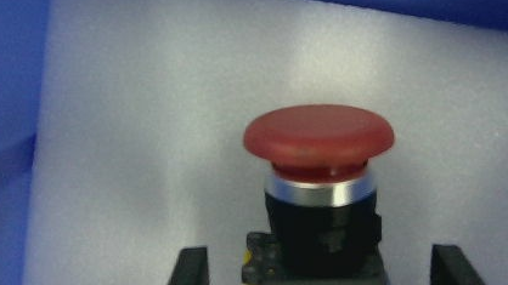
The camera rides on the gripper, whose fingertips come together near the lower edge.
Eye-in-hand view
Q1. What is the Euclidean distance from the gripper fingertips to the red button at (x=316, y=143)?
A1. 4.8 cm

